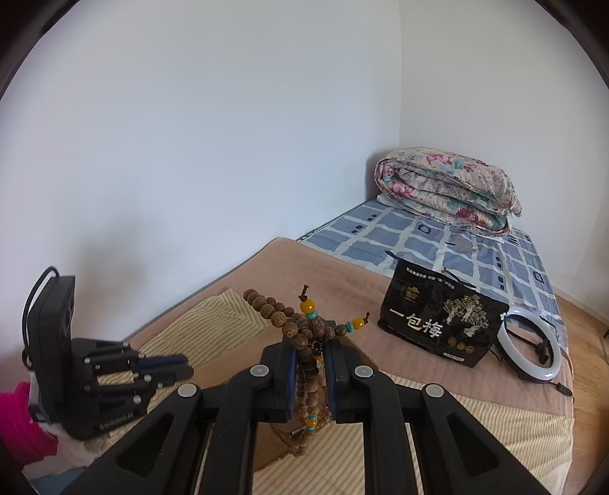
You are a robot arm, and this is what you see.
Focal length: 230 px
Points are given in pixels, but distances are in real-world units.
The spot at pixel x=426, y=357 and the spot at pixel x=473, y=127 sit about 55.2 inches from each other.
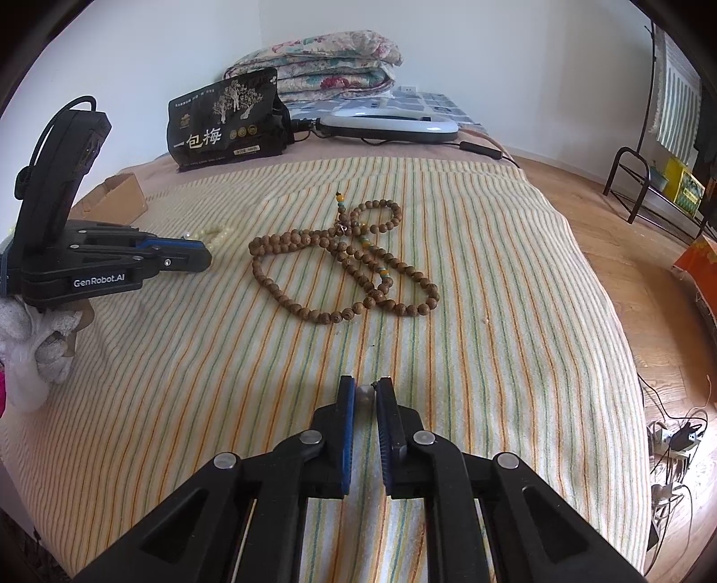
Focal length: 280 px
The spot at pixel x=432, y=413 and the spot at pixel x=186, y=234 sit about 10.3 inches from each other.
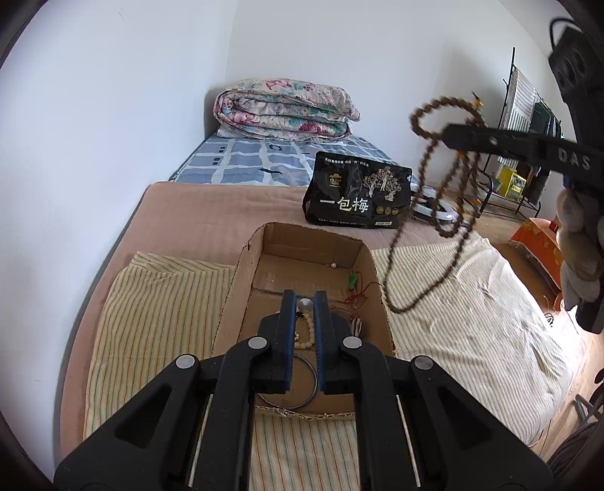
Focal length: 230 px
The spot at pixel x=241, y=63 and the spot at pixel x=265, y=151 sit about 34.2 inches from each other.
